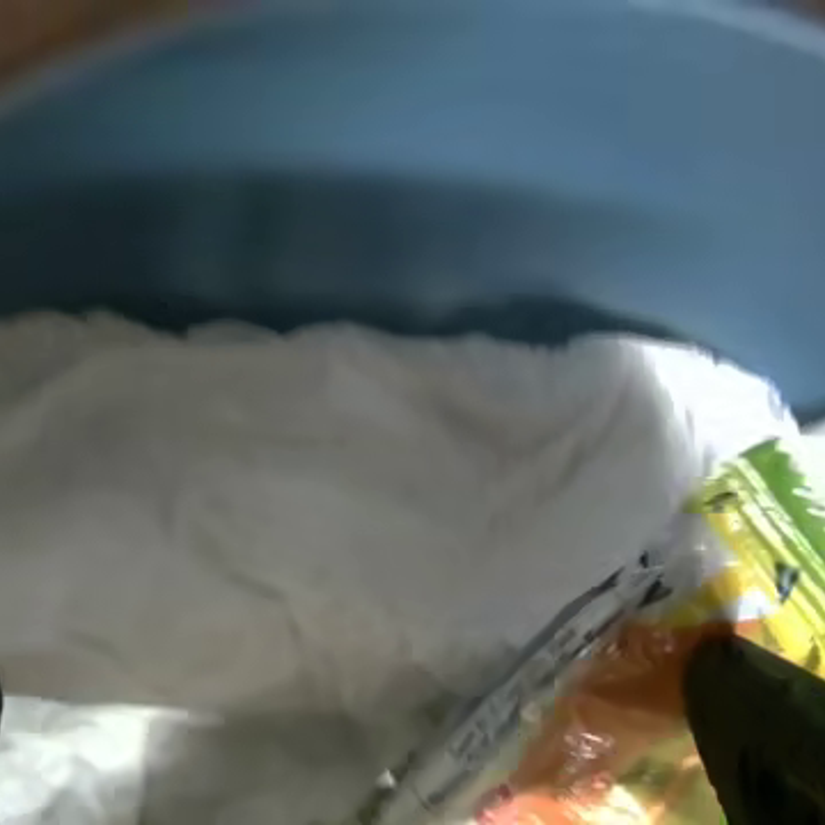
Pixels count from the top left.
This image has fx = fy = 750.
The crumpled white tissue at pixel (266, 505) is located 2.4 cm from the end effector's fingertips.
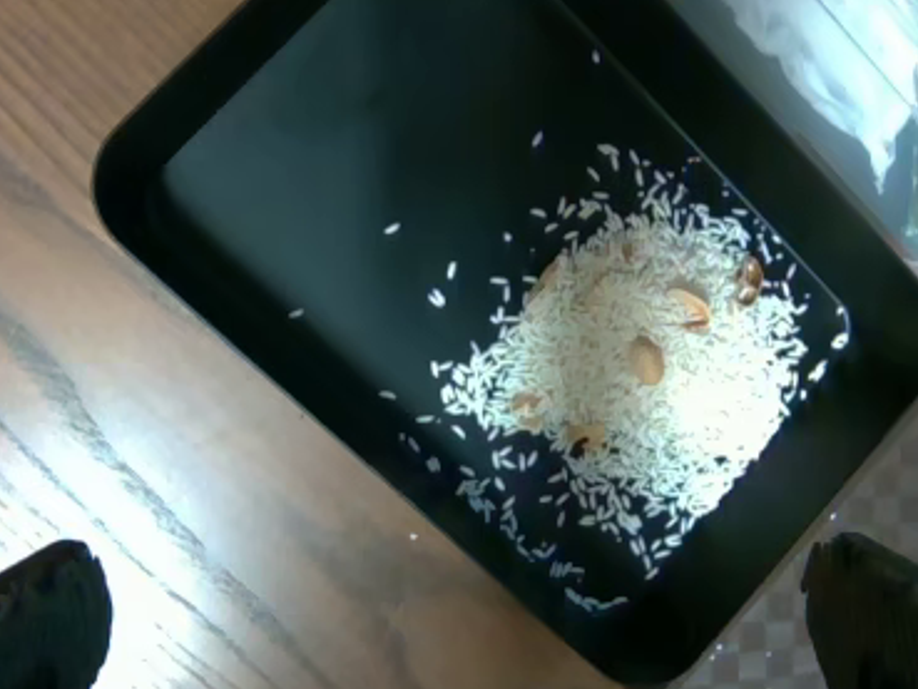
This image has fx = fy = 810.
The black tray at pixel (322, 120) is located 23.2 cm from the end effector's fingertips.
